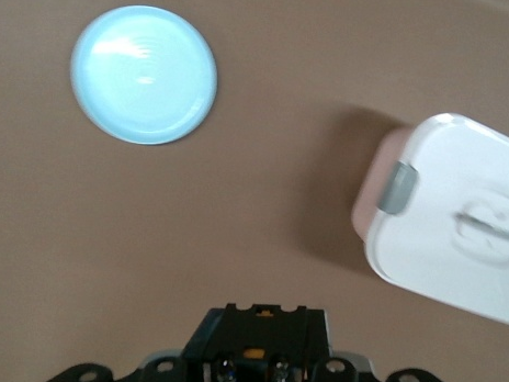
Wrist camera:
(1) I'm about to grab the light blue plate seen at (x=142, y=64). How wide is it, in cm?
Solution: 19.4 centimeters
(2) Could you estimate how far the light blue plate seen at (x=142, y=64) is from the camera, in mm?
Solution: 592 millimeters
